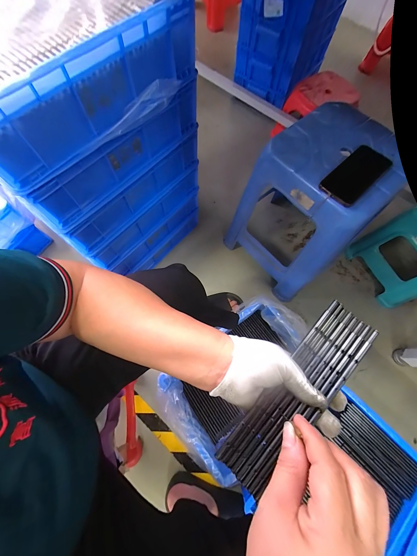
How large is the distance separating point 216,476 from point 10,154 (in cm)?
75.5

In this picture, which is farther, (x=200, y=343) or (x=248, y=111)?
(x=248, y=111)

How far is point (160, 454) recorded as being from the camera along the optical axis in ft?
2.182

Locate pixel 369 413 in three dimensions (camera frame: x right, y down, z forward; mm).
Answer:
(440, 370, 592)

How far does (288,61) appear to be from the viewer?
85.3 centimetres

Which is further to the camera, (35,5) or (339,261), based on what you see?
(339,261)

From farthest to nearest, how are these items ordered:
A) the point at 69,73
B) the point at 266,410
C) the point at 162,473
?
the point at 162,473, the point at 69,73, the point at 266,410

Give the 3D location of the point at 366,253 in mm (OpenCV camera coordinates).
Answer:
(562, -87, 771)

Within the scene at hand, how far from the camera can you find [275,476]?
0.574 feet

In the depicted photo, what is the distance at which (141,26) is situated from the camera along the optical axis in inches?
11.56

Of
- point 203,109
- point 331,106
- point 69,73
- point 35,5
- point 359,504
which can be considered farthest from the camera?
point 203,109

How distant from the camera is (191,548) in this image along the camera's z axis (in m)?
0.331

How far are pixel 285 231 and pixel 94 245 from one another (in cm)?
70.3

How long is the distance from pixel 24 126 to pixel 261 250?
622 millimetres

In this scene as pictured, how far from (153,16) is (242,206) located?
42.3 cm

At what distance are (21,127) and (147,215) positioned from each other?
0.315 meters

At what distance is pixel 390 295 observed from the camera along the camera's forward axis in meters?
0.766

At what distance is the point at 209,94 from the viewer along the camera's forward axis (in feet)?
3.140

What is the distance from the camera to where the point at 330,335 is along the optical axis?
10.21 inches

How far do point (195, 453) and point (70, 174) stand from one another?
683 mm

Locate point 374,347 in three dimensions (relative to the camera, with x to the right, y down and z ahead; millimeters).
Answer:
(568, 237, 739)

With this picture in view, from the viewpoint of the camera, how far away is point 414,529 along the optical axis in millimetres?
522

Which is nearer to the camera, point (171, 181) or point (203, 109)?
point (171, 181)
